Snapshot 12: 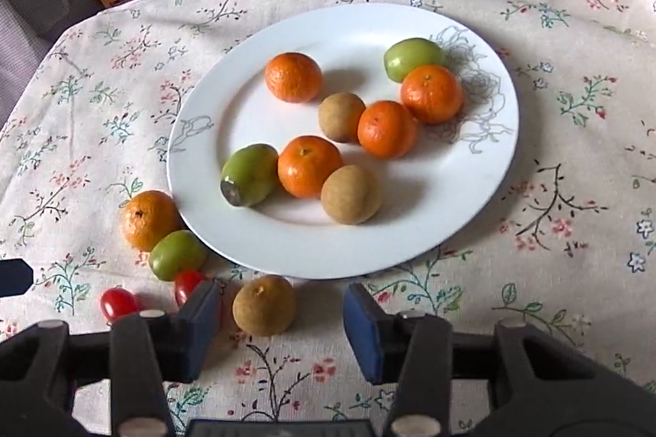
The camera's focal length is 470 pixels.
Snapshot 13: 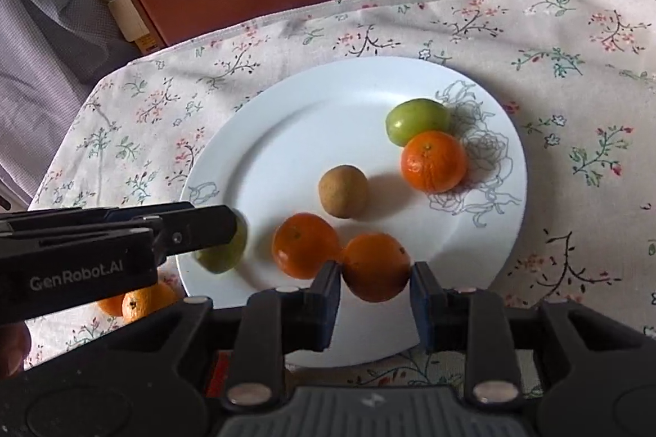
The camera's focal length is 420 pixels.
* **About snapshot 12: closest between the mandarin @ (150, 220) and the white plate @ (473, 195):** The white plate.
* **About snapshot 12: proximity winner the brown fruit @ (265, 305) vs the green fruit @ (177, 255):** The brown fruit.
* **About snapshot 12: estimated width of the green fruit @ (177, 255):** 2 centimetres.
